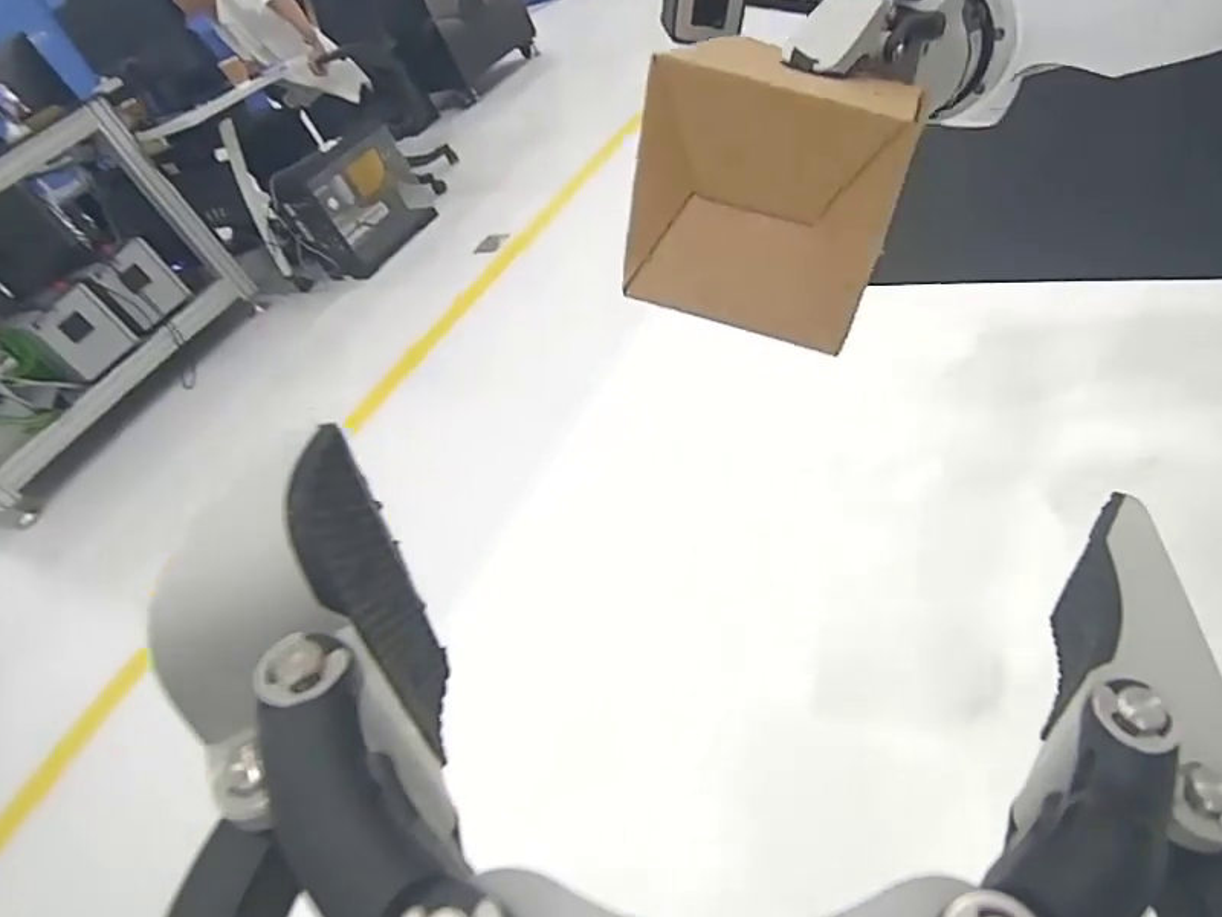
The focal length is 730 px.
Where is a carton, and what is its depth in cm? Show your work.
Location: (756, 197)
Edges: (720, 322), (794, 70)
Size in pixels = sqrt((794 - 720)^2 + (322 - 70)^2) = 263 px
Actual size: about 8.3 cm
Distance from the camera = focal length * actual size / size in pixels = 730 * 8.3 / 263 = 23.0 cm
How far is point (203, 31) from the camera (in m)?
2.77
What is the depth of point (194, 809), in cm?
137.0
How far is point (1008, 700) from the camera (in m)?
0.42
